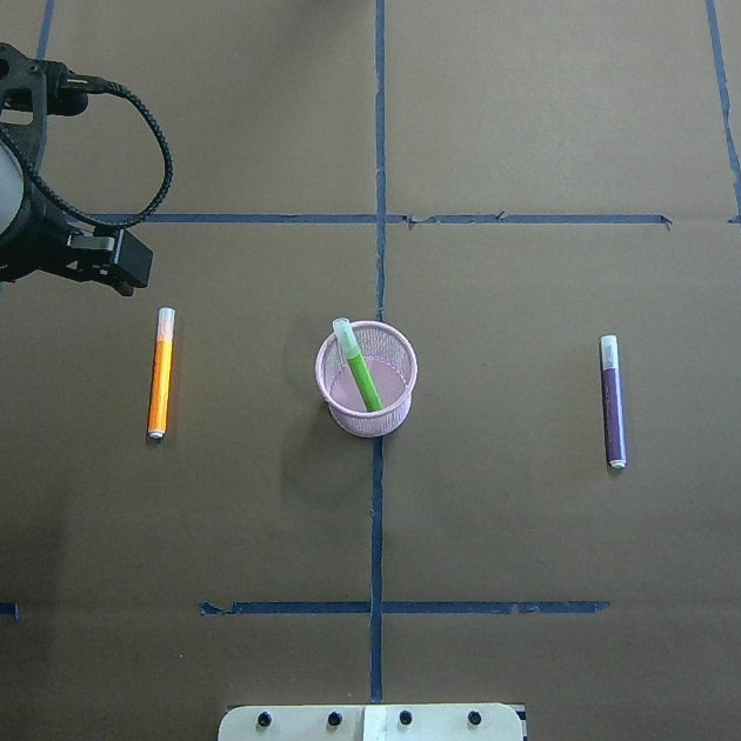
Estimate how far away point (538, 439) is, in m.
0.815
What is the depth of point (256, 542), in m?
0.775
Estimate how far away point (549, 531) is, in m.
0.786
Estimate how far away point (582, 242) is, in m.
0.893
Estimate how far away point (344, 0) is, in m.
0.998
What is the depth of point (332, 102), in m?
0.946
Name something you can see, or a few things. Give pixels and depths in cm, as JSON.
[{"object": "orange highlighter pen", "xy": [158, 419], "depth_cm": 80.9}, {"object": "purple highlighter pen", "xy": [609, 351], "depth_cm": 84.0}]
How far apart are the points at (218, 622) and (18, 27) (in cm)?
72.7
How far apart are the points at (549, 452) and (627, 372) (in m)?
0.118
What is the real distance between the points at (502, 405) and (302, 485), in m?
0.213
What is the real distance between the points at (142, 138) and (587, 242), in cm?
51.1
